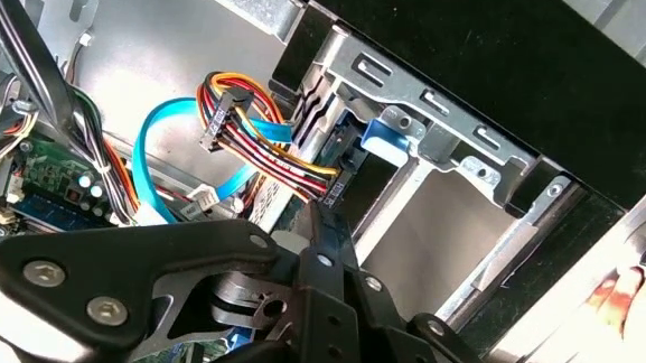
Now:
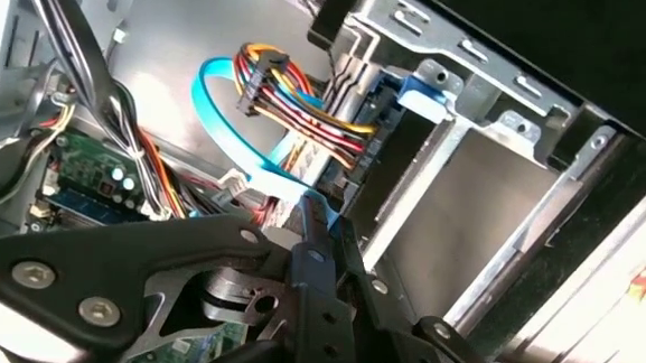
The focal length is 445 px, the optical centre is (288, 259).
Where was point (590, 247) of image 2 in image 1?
[543, 288]
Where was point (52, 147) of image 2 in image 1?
[15, 153]
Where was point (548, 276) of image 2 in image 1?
[503, 314]
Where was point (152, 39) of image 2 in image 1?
[120, 43]
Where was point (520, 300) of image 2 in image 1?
[476, 336]
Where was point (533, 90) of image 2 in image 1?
[492, 141]
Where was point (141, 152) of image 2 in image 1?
[107, 167]
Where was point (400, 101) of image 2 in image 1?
[363, 145]
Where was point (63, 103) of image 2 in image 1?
[25, 112]
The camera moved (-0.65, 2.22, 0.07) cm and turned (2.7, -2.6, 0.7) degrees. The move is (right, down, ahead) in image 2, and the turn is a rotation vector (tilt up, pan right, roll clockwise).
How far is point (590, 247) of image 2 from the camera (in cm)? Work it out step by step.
In image 1: (543, 288)
Lens distortion: small
Without the rotation = (543, 288) rotated by (-2.7, 2.6, -0.7) degrees = (572, 307)
Disparity in y = 307 − 247 = 60 px
Pixels from centre = 307 − 259 = 48 px
Depth = (focal length × move down − pixels from centre × move ahead) / disparity = (445 × 2.22 − 48 × 0.07) / 60 = (987.9 − 3.36) / 60 = 984.54 / 60 = 16.4 cm
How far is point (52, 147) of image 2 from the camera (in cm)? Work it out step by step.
In image 1: (15, 153)
Lens distortion: small
Without the rotation = (15, 153) rotated by (-2.7, 2.6, -0.7) degrees = (43, 180)
Disparity in y = 180 − 147 = 33 px
Pixels from centre = 180 − 259 = -79 px
Depth = (focal length × move down − pixels from centre × move ahead) / disparity = (445 × 2.22 − (-79) × 0.07) / 33 = (987.9 − (-5.53)) / 33 = 993.43 / 33 = 30.1 cm
